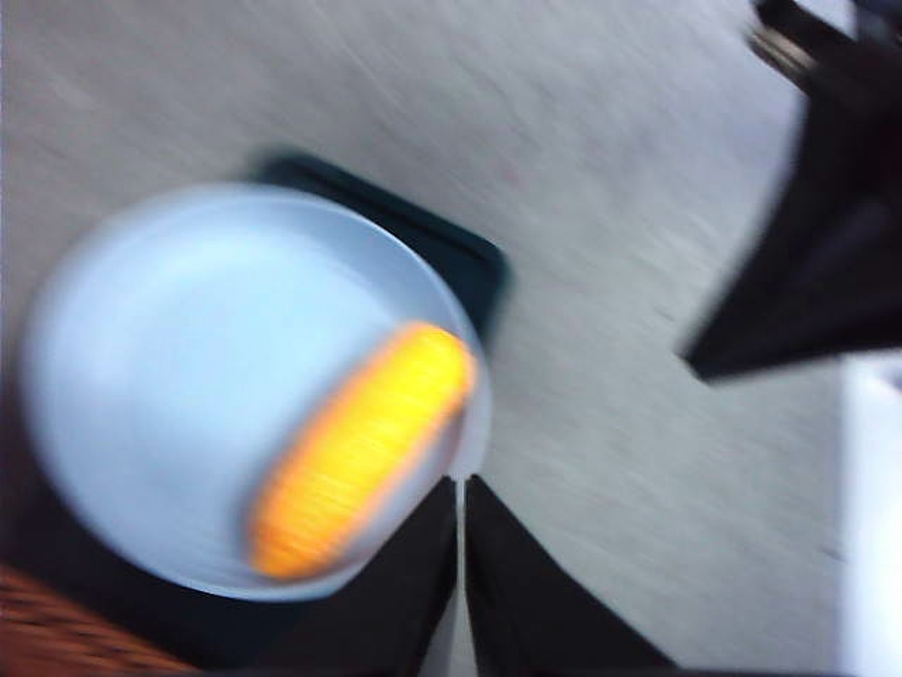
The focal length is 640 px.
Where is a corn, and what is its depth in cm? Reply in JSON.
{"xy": [358, 447], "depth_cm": 29.4}
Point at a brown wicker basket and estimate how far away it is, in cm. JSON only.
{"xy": [54, 638], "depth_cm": 21.8}
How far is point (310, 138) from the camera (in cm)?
41.5
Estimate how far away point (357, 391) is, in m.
0.310
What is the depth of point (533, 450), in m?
0.354
